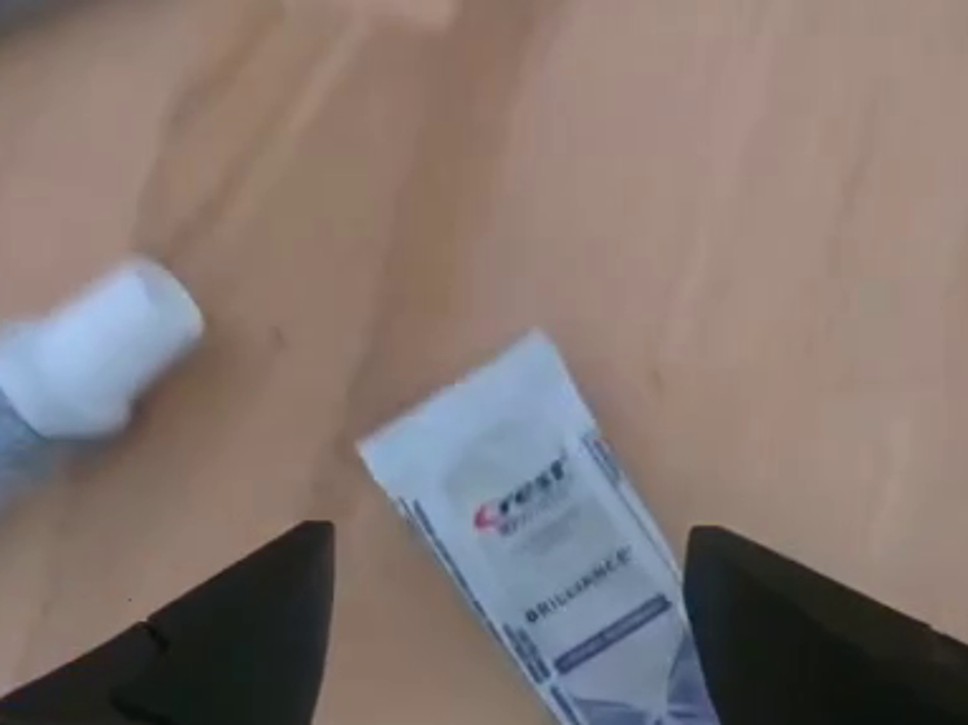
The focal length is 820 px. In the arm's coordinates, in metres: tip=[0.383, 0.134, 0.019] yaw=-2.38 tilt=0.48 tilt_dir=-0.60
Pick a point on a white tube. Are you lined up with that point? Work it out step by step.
White tube: at (562, 589)
Where the gripper would land: (528, 545)
Error right in the picture: about 0.005 m
Error up in the picture: about -0.008 m
Picture right, in the arm's axes = (cos(yaw), sin(yaw)) = (cos(-2.38), sin(-2.38)) = (-0.724, -0.690)
Picture up, in the arm's axes = (-sin(yaw), cos(yaw)) = (0.690, -0.724)
Move = error right * picture right + error up * picture up = 0.005 * (-0.724, -0.690) + (-0.008) * (0.690, -0.724) = (-0.009, 0.002) m
New position = tip + move = (0.383, 0.134) + (-0.009, 0.002) = (0.374, 0.136) m
Distance to move = sqrt((-0.009)^2 + 0.002^2) = 0.009 m
Lined up (within 0.02 m)? 0.009 < 0.02, so yes
